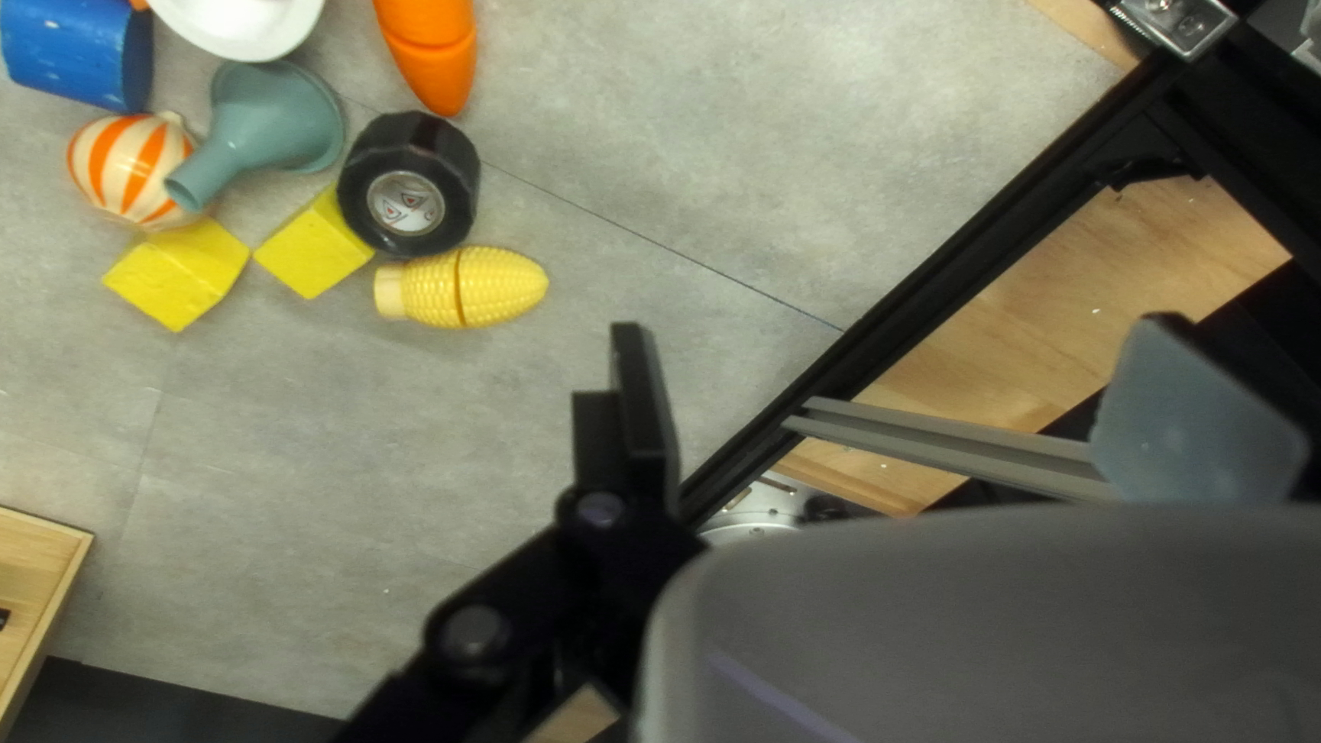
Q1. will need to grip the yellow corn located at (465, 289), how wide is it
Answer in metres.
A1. Around 0.037 m across.

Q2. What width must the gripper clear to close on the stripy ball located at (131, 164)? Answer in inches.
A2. 1.5 in

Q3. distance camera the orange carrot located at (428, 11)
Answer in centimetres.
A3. 27.9 cm.

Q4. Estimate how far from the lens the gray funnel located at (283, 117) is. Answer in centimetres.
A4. About 32.2 cm from the camera.

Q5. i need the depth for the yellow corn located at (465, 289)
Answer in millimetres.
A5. Looks like 362 mm.

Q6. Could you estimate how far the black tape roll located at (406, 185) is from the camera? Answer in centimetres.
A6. That's 32.9 cm.

